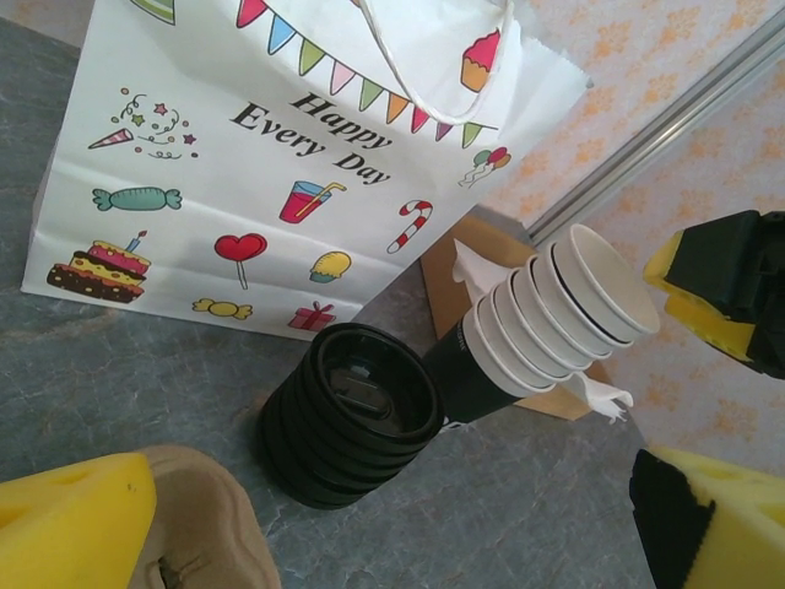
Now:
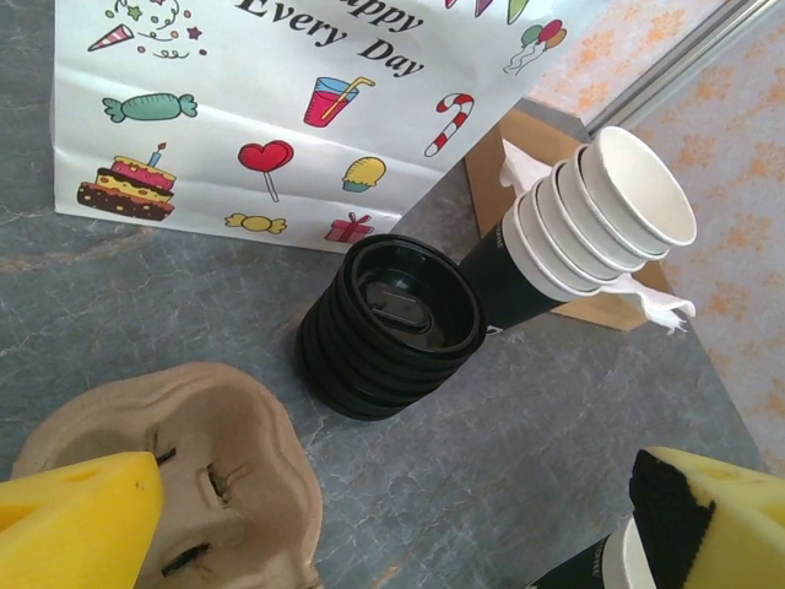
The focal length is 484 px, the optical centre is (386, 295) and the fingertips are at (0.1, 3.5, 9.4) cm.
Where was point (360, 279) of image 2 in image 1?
[325, 365]
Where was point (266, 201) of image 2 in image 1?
[236, 288]
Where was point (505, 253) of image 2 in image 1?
[468, 351]
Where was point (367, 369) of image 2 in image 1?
[329, 454]
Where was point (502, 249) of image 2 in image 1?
[464, 348]
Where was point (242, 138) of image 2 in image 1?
[220, 229]
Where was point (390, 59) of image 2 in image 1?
[361, 169]
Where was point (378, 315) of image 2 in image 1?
[341, 400]
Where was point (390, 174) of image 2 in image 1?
[355, 268]
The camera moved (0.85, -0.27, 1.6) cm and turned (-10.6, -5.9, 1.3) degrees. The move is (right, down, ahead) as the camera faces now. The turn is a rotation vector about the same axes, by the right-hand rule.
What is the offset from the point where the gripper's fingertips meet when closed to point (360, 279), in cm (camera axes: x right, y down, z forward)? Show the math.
Same point in image 1: (325, 365)
Lens distortion: small
Without the rotation = (325, 365) rotated by (10.6, 5.9, -1.3) degrees = (376, 275)
Shift in x = 376 − 360 = 16 px
Pixels from centre = 376 − 386 = -10 px
Depth = (focal length × move right − pixels from centre × move ahead) / shift = (484 × 0.85 − (-10) × 1.6) / 16 = (411.4 − (-16)) / 16 = 427.4 / 16 = 26.7 cm
Right of the camera = (x − centre x) × depth / focal length = (360 − 386) × 26.7 / 484 = -1.4 cm
Down from the camera = (y − centre y) × depth / focal length = (279 − 295) × 26.7 / 484 = -0.9 cm
Offset = (right, down, depth) − fingertips = (-1.4, -0.9, 26.7) − (0.1, 3.5, 9.4) = (-1.5, -4.4, 17.3) cm
Between the fingers? no
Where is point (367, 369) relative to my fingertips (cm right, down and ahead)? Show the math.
Same point in image 1: (329, 454)
Lens distortion: small
Without the rotation = (329, 454) rotated by (10.6, 5.9, -1.3) degrees = (383, 359)
Shift in x = 383 − 367 = 16 px
Pixels from centre = 383 − 386 = -3 px
Depth = (focal length × move right − pixels from centre × move ahead) / shift = (484 × 0.85 − (-3) × 1.6) / 16 = (411.4 − (-4.8)) / 16 = 416.2 / 16 = 26.0 cm
Right of the camera = (x − centre x) × depth / focal length = (367 − 386) × 26.0 / 484 = -1.0 cm
Down from the camera = (y − centre y) × depth / focal length = (369 − 295) × 26.0 / 484 = 4.0 cm
Offset = (right, down, depth) − fingertips = (-1.0, 4.0, 26.0) − (0.1, 3.5, 9.4) = (-1.1, 0.5, 16.6) cm
Between the fingers? no
